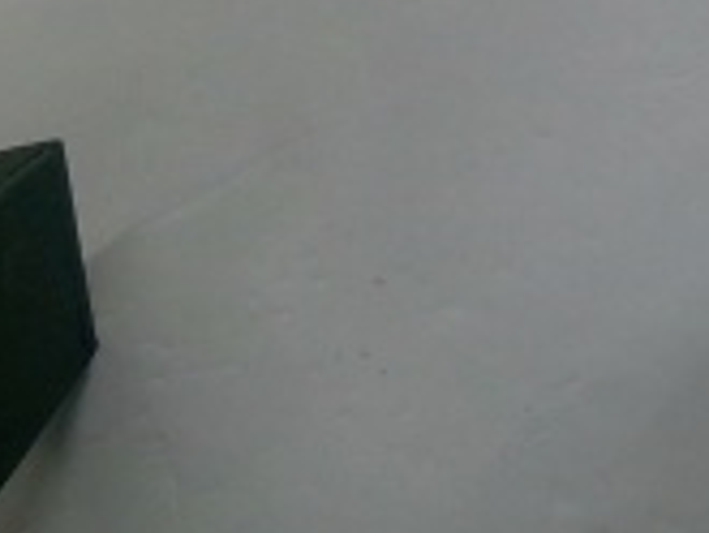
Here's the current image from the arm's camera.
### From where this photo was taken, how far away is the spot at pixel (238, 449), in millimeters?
96

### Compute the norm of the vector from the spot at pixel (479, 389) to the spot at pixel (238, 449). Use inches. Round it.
1

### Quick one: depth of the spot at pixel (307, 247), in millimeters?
103

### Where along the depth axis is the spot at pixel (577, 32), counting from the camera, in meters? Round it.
0.11

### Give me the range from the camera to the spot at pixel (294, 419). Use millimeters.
96

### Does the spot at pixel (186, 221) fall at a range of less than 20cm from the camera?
yes

